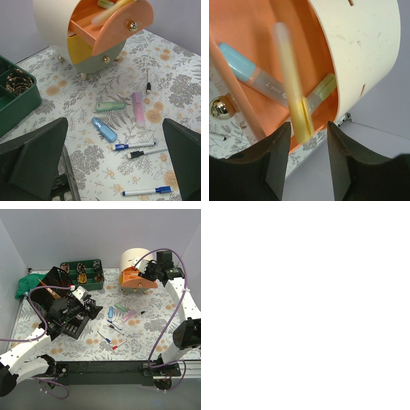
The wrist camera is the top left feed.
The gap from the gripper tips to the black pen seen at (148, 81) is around 417 millimetres.
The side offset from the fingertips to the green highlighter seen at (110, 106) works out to 17 millimetres to the left.
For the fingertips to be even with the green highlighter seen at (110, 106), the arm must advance 208 millimetres.
